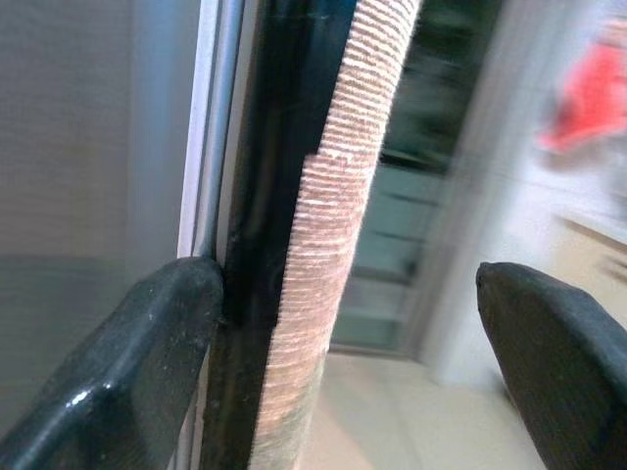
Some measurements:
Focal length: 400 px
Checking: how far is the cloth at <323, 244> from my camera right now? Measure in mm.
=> 88 millimeters.
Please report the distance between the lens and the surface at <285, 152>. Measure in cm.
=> 8 centimeters.
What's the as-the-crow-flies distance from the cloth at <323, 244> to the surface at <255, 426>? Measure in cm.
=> 5 centimeters.
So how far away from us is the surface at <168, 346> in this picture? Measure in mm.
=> 68 millimeters.
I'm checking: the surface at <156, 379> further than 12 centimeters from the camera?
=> No.
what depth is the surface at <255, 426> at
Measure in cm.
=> 10 centimeters.
